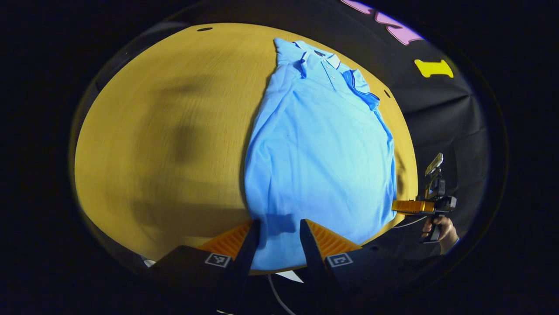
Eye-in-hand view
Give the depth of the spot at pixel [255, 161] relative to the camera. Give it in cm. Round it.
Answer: 14cm.
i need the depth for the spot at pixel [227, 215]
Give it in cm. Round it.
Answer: 12cm.
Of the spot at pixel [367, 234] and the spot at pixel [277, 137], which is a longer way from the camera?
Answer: The spot at pixel [367, 234].
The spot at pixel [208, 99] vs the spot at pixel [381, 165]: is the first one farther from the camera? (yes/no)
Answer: No.
